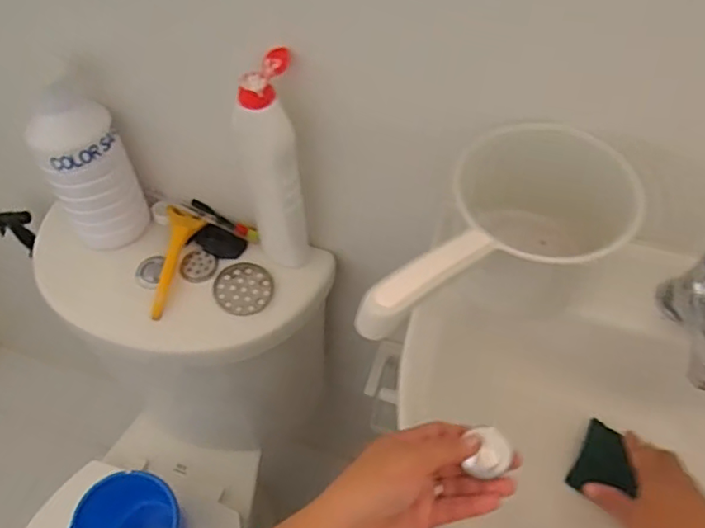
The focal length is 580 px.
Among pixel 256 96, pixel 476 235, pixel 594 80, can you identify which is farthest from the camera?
pixel 594 80

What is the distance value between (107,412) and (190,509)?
2.244 feet

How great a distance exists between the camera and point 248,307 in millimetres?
683

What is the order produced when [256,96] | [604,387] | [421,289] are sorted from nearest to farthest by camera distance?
[421,289], [256,96], [604,387]

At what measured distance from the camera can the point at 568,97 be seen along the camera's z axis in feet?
2.27

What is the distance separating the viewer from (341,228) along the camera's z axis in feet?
2.35

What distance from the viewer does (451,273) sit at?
408 millimetres

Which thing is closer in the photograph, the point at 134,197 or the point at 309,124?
the point at 309,124

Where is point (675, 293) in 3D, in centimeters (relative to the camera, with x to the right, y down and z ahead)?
(29.1, 2.7, 54.3)

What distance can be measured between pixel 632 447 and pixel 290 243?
41.0 centimetres

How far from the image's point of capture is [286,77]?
612 mm

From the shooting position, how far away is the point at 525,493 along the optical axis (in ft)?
1.85

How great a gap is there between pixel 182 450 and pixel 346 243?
49.2 centimetres

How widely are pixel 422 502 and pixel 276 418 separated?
61.1cm

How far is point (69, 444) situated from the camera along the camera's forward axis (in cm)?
146.6

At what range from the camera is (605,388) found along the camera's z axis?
1.961 ft

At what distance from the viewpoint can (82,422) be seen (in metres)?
1.50

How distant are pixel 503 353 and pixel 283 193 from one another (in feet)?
0.90

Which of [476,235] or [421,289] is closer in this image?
[421,289]

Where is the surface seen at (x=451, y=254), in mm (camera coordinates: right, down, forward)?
(70, -7, 416)

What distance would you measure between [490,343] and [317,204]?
0.26 meters

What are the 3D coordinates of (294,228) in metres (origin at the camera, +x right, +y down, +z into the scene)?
(-0.068, -0.042, 0.679)

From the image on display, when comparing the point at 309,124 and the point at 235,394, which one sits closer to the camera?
the point at 309,124
